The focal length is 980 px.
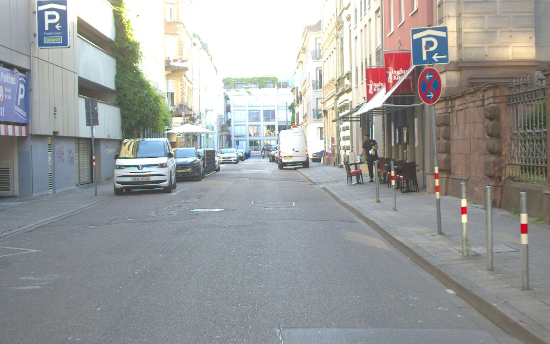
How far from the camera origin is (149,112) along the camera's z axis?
49351 millimetres

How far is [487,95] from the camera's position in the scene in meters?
20.9

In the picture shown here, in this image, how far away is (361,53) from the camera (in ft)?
162

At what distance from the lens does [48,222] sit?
67.9 feet

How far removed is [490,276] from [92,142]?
32999 mm

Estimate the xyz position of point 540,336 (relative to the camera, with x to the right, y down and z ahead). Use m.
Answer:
(2.05, 1.28, 7.53)

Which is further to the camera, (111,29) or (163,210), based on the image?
(111,29)

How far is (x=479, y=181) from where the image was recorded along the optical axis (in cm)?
2180

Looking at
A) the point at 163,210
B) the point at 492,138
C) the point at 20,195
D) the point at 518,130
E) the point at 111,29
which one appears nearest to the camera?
the point at 518,130

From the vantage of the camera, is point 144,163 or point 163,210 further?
point 144,163

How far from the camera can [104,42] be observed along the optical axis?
162 ft

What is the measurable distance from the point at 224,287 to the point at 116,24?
122 feet

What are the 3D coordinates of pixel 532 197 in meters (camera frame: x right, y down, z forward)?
(4.59, 0.50, 17.34)

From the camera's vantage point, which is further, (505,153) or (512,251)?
(505,153)

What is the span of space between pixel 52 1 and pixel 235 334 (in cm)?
2474

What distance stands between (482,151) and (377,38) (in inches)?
803

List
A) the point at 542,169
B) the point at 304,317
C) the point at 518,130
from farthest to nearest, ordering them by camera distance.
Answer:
the point at 518,130 > the point at 542,169 > the point at 304,317

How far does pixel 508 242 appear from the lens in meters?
13.7

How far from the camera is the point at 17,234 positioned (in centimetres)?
1827

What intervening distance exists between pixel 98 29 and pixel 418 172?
23600mm

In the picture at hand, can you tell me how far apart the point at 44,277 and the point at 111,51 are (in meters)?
33.8

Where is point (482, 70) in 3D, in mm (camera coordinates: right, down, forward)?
(5144, -2381, 24108)

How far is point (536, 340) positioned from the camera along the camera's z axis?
759cm
